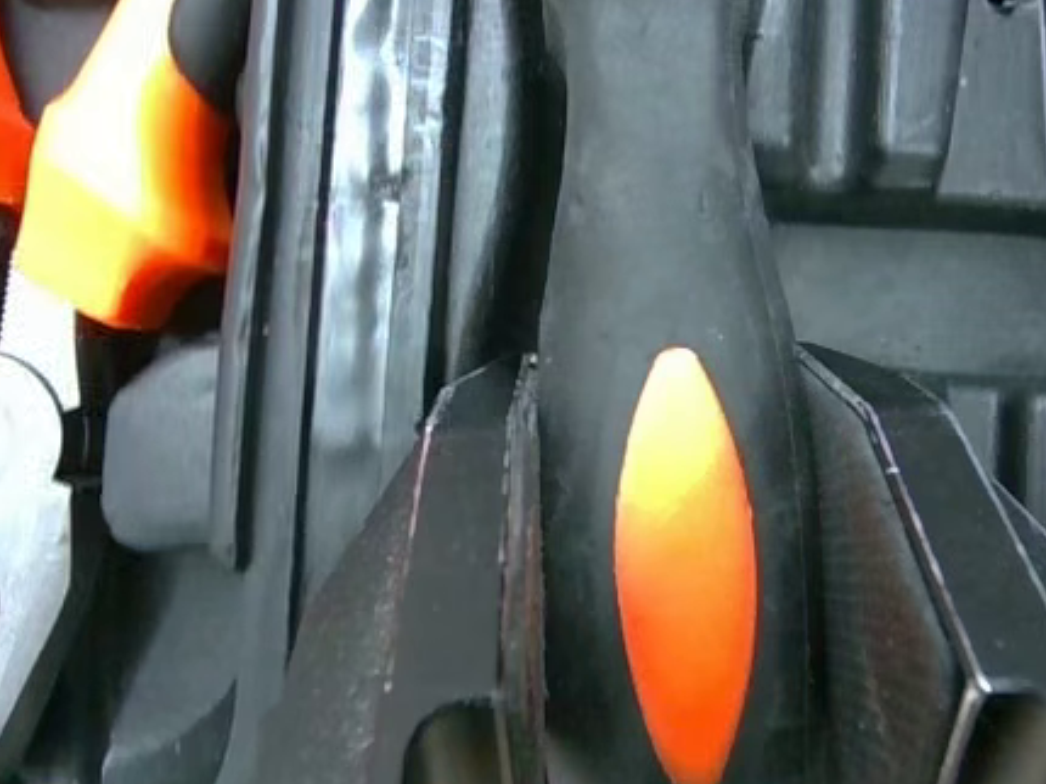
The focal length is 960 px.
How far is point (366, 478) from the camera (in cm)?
9.1
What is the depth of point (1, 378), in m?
0.107
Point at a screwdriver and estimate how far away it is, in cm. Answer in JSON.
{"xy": [658, 120], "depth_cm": 9.2}
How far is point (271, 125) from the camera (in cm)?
9.6
